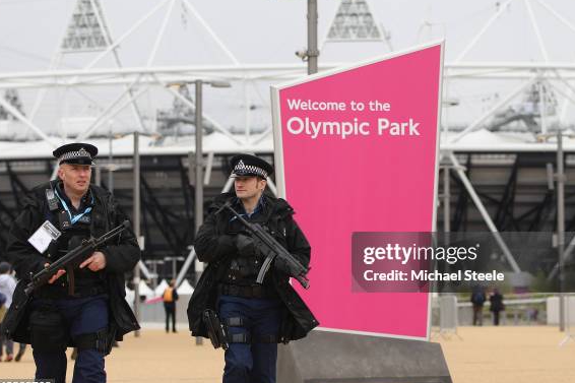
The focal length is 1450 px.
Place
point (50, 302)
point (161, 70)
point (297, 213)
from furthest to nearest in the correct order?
point (161, 70)
point (297, 213)
point (50, 302)

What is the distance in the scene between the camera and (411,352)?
13976 millimetres

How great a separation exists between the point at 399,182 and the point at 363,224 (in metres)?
0.61

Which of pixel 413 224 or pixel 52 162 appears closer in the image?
pixel 413 224

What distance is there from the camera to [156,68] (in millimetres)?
67166

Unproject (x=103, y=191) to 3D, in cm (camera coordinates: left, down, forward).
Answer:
(110, 0, 863)

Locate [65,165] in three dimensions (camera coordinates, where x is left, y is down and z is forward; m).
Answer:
(1.29, -0.15, 8.43)

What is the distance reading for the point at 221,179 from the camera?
73646 mm

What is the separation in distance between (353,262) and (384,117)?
154 centimetres

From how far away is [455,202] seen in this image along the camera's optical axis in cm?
7426

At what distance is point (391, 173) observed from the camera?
14.1 metres

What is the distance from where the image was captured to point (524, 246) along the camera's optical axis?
1357 centimetres

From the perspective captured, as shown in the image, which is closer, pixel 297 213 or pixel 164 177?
pixel 297 213

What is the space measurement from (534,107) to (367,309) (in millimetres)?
63635

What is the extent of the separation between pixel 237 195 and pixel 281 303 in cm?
72

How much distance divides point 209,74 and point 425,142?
55548mm

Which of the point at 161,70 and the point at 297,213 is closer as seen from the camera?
the point at 297,213

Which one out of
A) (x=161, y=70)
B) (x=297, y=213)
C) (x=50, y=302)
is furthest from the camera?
(x=161, y=70)

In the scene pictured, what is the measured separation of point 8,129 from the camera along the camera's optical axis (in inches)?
3065

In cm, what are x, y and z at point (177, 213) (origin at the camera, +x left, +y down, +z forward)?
(595, 121, 7816)

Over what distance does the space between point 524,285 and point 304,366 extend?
2195mm

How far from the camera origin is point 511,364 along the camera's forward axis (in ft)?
70.0

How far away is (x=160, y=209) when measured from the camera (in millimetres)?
76663
